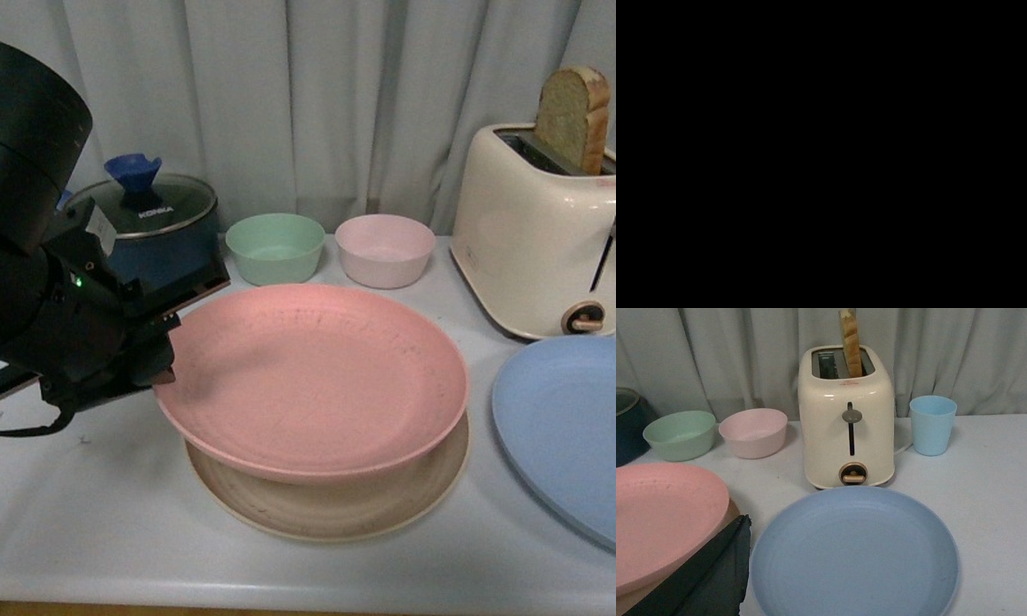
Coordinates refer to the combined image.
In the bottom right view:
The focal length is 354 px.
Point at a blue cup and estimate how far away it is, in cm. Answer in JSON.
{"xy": [932, 424], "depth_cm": 56.4}
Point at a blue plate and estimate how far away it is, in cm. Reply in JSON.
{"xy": [854, 566], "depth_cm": 39.7}
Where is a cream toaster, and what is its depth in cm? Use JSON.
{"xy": [846, 429], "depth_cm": 45.2}
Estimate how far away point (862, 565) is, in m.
0.398
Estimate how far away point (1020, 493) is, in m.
0.512
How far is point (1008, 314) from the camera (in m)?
0.607
